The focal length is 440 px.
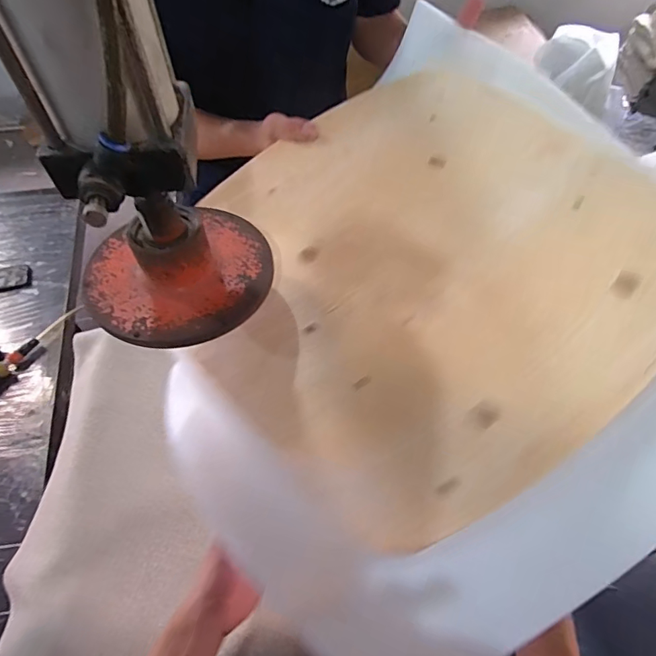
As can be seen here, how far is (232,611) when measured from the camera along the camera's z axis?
0.44m

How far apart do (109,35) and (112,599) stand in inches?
25.03

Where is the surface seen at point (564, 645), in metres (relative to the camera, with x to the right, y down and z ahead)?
(0.246, 0.329, 0.415)

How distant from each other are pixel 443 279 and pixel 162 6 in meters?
0.47

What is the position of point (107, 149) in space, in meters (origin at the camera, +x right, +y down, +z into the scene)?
(-0.109, -0.088, 0.233)

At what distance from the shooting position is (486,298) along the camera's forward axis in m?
0.36

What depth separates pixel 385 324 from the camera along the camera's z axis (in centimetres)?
37.0

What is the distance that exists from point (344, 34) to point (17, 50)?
576mm

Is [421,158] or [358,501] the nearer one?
[358,501]

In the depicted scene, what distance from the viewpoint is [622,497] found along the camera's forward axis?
32.0 cm

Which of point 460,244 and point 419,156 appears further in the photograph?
point 419,156

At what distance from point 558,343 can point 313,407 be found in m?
0.20

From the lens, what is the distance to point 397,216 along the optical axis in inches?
16.87

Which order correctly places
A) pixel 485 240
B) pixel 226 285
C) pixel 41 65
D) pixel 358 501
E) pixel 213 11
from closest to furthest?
1. pixel 41 65
2. pixel 358 501
3. pixel 226 285
4. pixel 485 240
5. pixel 213 11

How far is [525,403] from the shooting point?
1.041 ft

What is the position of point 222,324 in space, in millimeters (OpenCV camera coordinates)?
(-77, -1, 332)

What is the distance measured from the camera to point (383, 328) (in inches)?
14.53

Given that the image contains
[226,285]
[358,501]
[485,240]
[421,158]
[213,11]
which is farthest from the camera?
[213,11]

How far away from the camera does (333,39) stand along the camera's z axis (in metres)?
0.67

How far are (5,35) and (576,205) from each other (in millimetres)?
423

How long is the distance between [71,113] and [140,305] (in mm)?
136

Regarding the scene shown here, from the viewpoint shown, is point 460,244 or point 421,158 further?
point 421,158

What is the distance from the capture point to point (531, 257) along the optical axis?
14.84 inches
